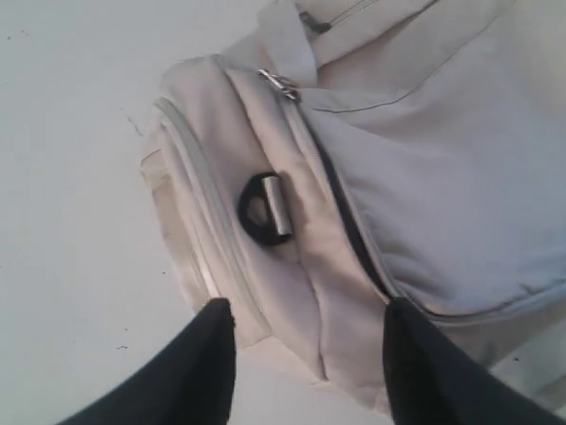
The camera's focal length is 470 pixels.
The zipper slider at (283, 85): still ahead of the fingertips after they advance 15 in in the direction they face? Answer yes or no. no
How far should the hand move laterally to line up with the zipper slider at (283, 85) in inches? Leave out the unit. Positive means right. -0.6
